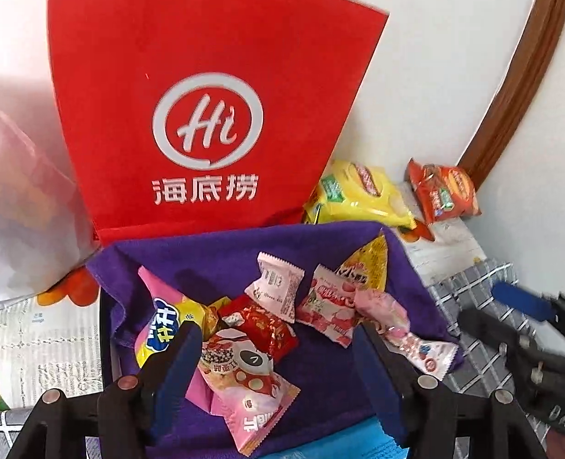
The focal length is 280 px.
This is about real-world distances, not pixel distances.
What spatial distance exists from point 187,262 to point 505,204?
25.21 inches

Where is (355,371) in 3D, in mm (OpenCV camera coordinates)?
(72, 136, 242)

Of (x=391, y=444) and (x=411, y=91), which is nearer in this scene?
(x=391, y=444)

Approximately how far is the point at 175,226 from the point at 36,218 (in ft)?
0.458

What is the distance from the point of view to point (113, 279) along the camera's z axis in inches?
8.55

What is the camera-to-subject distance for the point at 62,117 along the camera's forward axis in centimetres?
14.1

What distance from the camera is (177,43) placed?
14.0cm

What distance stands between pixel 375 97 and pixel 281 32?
0.862 ft

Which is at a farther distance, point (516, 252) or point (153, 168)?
point (516, 252)

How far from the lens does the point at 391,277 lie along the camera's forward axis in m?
0.318

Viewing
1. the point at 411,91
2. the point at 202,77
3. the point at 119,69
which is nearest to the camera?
the point at 119,69

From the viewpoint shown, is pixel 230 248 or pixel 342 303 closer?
pixel 342 303

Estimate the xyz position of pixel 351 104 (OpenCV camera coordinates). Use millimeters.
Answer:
(57, -104, 213)

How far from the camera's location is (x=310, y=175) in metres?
0.269

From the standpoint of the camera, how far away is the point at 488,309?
34.1 cm

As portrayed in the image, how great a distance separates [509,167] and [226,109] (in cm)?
60.7

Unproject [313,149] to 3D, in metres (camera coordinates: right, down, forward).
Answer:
(0.027, -0.072, 0.244)

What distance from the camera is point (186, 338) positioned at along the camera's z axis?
9.5cm

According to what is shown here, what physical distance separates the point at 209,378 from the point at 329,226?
0.713ft

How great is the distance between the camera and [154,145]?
194mm

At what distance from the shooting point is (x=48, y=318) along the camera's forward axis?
0.662 feet

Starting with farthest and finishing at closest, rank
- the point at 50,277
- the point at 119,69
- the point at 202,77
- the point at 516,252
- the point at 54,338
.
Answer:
the point at 516,252
the point at 50,277
the point at 54,338
the point at 202,77
the point at 119,69

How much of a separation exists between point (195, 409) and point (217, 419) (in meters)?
0.020
